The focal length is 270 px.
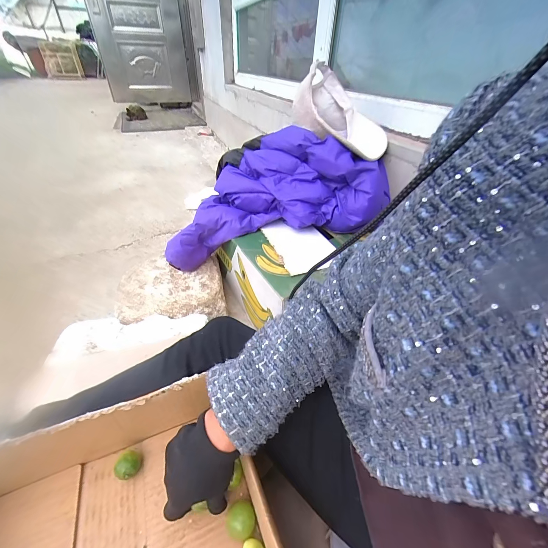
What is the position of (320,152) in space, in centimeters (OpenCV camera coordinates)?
(10.0, -26.1, 57.3)

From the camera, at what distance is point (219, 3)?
5.201 feet

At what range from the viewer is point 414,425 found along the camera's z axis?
0.648 feet

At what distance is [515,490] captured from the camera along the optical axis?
0.436 ft

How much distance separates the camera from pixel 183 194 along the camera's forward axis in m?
1.379

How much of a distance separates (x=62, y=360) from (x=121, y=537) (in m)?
0.347

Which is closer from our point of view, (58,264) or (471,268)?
(471,268)

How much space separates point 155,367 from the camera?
1.364ft

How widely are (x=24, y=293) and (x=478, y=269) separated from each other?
3.525 feet

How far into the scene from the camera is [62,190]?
1301mm

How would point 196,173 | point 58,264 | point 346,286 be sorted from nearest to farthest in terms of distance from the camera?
point 346,286 < point 58,264 < point 196,173

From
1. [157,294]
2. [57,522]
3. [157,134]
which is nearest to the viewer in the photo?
[57,522]

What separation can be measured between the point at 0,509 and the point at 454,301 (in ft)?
1.875

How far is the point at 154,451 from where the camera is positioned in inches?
15.55

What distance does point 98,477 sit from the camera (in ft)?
1.221

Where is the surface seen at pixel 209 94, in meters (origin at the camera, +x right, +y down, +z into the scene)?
(-0.567, -1.585, 2.357)

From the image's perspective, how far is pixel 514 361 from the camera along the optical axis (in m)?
0.148

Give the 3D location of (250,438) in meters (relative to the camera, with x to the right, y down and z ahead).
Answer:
(-0.025, 0.171, 0.278)

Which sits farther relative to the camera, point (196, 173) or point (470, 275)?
point (196, 173)

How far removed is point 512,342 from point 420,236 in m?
0.078

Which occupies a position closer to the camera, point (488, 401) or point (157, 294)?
point (488, 401)

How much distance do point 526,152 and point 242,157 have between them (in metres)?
0.575

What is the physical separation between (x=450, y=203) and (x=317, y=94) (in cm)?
67.4
